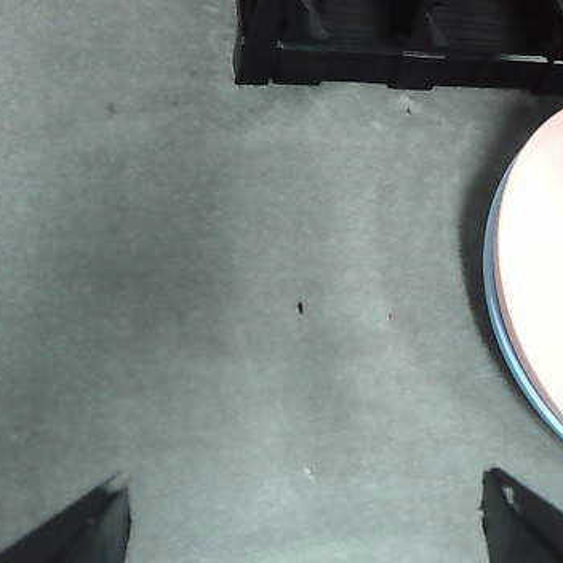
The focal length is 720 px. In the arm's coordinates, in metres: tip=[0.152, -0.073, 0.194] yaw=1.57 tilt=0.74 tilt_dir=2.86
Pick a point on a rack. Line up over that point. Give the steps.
Rack: at (504, 8)
Spot straight below the gripper: (200, 546)
Error right in the image ≈ 0.147 m
Error up in the image ≈ 0.275 m
Image right, in the arm's axes = (cos(yaw), sin(yaw)) = (cos(1.57), sin(1.57)) = (0.001, 1.000)
Image up, in the arm's axes = (-sin(yaw), cos(yaw)) = (-1.000, 0.001)
Move = error right × image right + error up × image up = 0.147 × (0.001, 1.000) + 0.275 × (-1.000, 0.001) = (-0.275, 0.147) m
New position = tip + move = (0.152, -0.073) + (-0.275, 0.147) = (-0.123, 0.074) m
Length of the move = √((-0.275)² + 0.147²) = 0.312 m
Lined up to begin with (within 0.02 m)? 0.312 ≥ 0.02, so no
